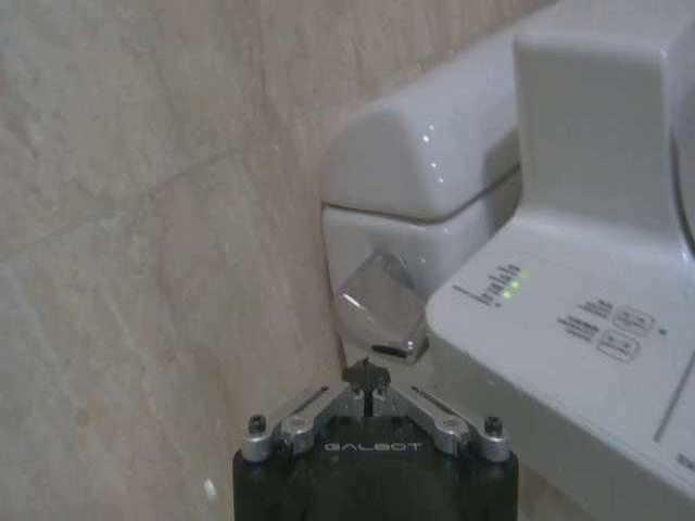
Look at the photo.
From the lens, the surface at (326,202) is about 36.1 cm away.
Between the surface at (441,432) and the shiny chrome flush lever at (379,310), the one that lies farther from the camera is the shiny chrome flush lever at (379,310).
The image puts the surface at (433,206) at a depth of 24.6 cm.
Along the camera's viewing axis, the surface at (356,121) is 29.1 cm out.
From the camera's viewpoint, the farther of the surface at (644,114) and the surface at (581,223) is the surface at (581,223).
The direct distance between the surface at (651,28) and the shiny chrome flush lever at (379,310) works out to 18.1 cm.
The distance from the camera to the surface at (651,28) comes out to 15.8 cm.
